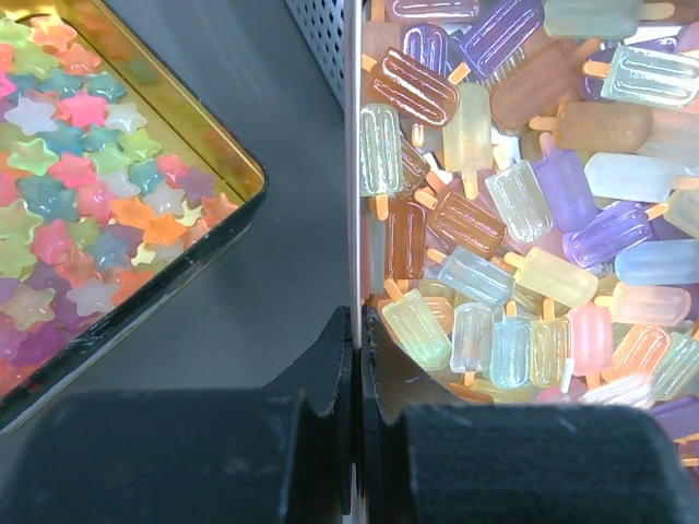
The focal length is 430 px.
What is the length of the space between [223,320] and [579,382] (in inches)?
6.94

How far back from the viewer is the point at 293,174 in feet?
0.918

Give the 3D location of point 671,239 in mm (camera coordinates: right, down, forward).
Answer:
(114, -8, 153)

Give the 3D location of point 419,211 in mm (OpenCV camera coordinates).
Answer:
(22, -18, 146)

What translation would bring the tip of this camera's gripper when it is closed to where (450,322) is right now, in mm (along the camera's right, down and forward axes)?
(33, 2, 5)

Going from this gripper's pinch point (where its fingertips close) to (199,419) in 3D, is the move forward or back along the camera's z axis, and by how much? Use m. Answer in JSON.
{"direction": "back", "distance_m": 0.117}

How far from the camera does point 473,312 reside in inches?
6.04

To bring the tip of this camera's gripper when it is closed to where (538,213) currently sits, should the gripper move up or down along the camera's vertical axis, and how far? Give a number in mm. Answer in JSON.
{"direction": "up", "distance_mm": 36}

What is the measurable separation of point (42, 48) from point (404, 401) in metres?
0.273

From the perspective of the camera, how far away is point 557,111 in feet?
0.470

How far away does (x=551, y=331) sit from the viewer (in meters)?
0.156

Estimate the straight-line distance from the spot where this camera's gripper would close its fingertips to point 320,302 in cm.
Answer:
11.6

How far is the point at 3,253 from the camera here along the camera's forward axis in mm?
195

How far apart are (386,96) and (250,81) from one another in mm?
181

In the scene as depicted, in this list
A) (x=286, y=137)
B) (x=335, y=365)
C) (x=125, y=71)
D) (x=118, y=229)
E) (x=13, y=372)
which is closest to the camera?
(x=335, y=365)

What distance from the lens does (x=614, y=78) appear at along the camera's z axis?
0.140 m

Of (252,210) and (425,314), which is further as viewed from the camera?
(252,210)

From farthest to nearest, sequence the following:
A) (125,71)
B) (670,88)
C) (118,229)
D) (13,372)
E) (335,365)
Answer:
(125,71), (118,229), (13,372), (670,88), (335,365)

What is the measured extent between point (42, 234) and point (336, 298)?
0.518 ft

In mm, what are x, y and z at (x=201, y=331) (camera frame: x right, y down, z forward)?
(-83, 37, 231)

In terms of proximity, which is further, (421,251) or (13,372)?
(13,372)

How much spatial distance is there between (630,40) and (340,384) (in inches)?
5.74

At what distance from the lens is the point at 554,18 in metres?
0.136

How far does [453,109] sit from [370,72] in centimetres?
3.0

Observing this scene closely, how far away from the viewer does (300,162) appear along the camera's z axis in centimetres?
28.5

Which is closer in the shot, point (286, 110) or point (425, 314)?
point (425, 314)

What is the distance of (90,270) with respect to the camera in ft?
0.678
